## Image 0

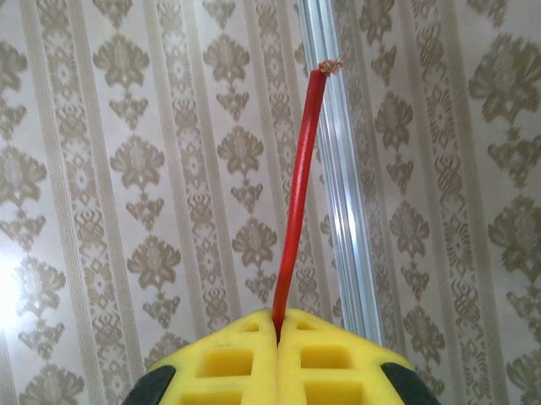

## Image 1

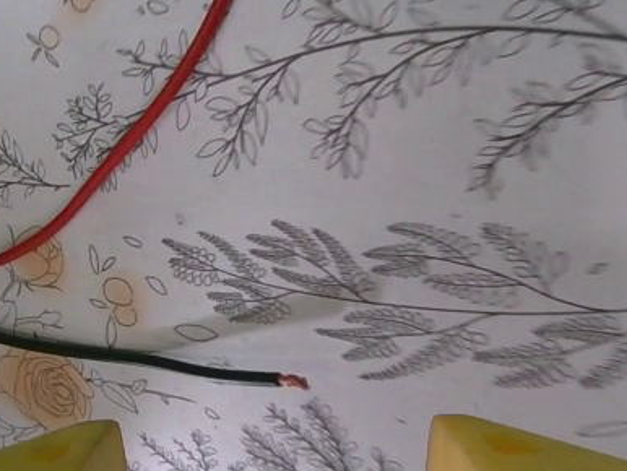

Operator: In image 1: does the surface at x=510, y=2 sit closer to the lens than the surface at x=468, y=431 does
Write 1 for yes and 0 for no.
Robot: 0
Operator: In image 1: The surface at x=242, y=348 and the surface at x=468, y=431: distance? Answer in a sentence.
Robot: The Euclidean distance from the surface at x=242, y=348 to the surface at x=468, y=431 measures 7.5 cm.
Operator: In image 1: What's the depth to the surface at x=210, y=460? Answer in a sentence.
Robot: The camera sees the surface at x=210, y=460 at a depth of 16.3 cm.
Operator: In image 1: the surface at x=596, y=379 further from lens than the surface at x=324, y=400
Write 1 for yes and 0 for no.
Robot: 0
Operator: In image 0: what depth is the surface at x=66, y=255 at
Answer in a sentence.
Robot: The distance between the lens and the surface at x=66, y=255 is 40.7 cm.
